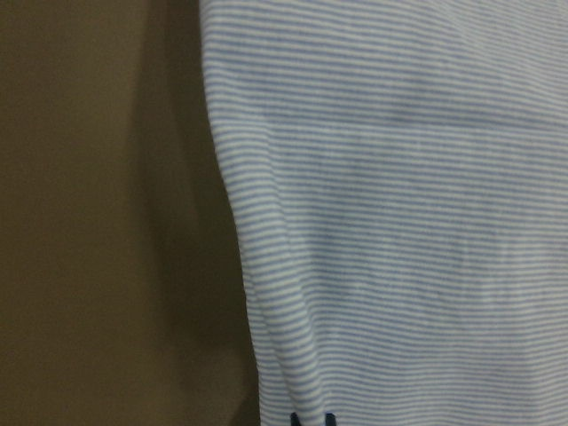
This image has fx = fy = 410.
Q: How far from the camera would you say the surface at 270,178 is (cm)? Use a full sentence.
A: From where the picture was taken, the surface at 270,178 is about 14.4 centimeters away.
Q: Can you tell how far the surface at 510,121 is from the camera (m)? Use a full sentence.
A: The surface at 510,121 has a depth from the camera of 0.159 meters.
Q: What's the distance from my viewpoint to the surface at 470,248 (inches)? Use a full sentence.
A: The distance from the camera to the surface at 470,248 is 6.4 inches.
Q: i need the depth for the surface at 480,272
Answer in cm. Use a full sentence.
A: The camera is separated from the surface at 480,272 by 16.5 centimeters.
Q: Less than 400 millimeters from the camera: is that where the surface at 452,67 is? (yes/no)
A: Yes.
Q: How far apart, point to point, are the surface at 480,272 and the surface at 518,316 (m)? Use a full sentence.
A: The surface at 518,316 lies at a distance from the surface at 480,272 of about 0.027 meters.
